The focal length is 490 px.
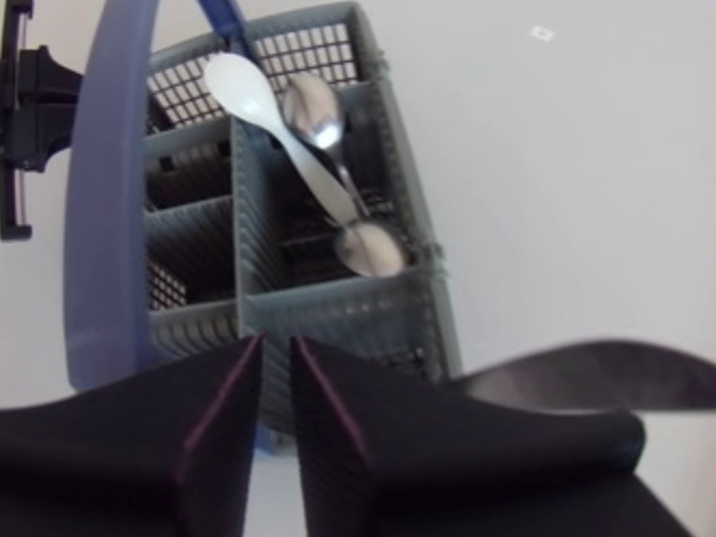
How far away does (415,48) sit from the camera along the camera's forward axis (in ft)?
1.255

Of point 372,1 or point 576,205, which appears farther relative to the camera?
point 372,1

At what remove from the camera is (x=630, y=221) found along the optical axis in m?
0.297

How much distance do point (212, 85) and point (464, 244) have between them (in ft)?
0.596

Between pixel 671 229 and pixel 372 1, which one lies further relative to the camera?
pixel 372 1

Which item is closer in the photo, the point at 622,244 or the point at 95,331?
the point at 95,331

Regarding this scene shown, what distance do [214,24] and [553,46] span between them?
0.284m

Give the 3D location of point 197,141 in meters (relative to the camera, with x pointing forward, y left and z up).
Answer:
(0.243, 0.084, 0.067)

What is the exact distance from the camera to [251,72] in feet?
0.714

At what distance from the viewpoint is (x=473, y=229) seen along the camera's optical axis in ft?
1.022

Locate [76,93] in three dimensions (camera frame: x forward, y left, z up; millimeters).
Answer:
(247, 168, 104)

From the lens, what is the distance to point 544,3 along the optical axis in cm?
38.8

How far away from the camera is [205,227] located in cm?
22.5

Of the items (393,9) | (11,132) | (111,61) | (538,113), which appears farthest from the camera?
(393,9)

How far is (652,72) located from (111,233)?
42.6cm

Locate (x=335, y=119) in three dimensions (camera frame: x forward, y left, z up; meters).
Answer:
(0.229, 0.010, 0.071)

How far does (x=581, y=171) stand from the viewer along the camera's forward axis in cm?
31.7

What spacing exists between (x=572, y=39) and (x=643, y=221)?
178 mm

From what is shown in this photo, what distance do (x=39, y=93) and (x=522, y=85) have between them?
0.344 m

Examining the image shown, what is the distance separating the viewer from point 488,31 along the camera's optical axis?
381 millimetres

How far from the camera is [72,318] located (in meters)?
0.085

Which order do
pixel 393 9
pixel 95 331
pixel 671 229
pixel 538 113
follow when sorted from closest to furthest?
pixel 95 331 < pixel 671 229 < pixel 538 113 < pixel 393 9

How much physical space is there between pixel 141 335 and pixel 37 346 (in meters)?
0.313
